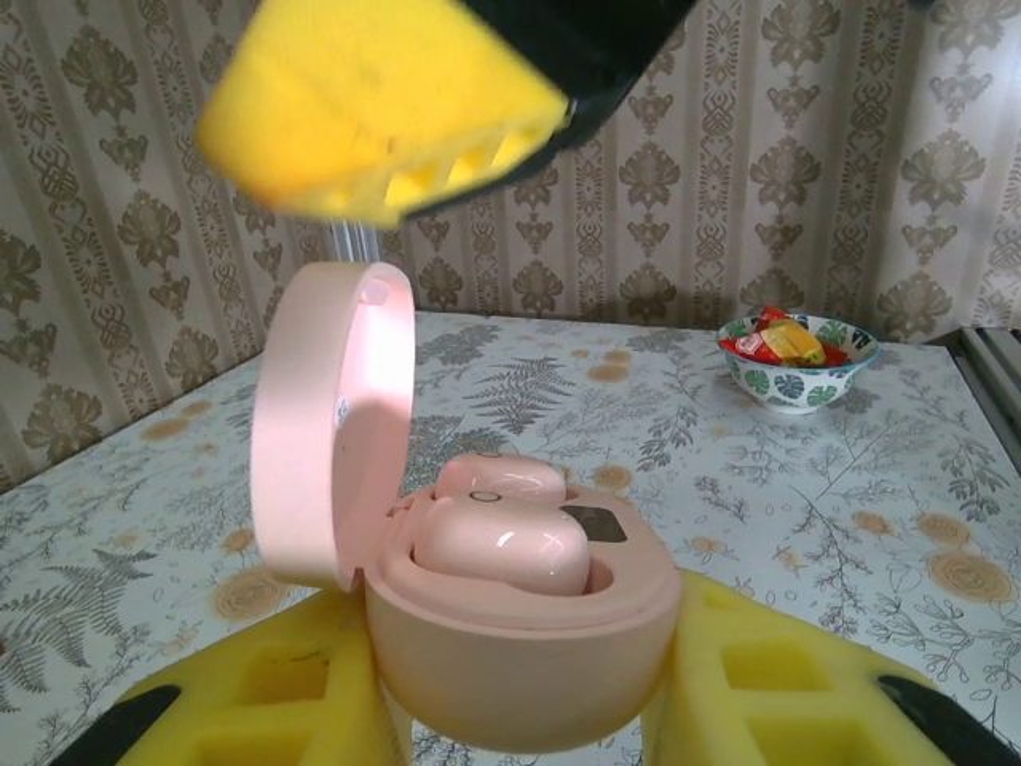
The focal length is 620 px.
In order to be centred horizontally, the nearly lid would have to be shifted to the right.
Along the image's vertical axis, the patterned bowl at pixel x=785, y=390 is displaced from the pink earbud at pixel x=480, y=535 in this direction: up.
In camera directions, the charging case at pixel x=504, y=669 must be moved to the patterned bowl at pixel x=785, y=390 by 0.208 m right, 0.023 m up and 0.415 m forward.
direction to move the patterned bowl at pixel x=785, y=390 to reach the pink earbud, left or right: left
